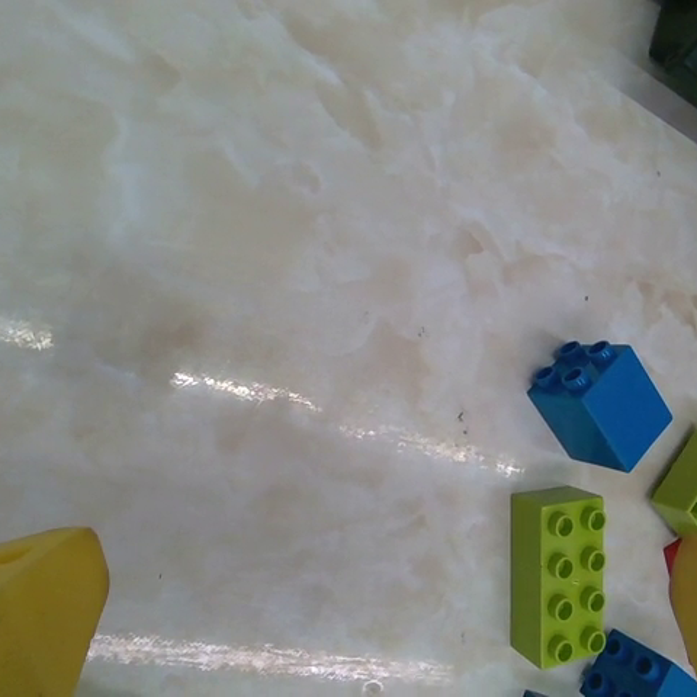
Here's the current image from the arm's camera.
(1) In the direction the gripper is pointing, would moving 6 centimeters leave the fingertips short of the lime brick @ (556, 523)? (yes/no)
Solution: yes
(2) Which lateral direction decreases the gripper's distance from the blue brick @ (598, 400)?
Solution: right
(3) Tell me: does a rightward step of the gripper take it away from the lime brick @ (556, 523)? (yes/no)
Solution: no
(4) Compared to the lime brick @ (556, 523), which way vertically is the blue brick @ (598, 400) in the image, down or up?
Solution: up
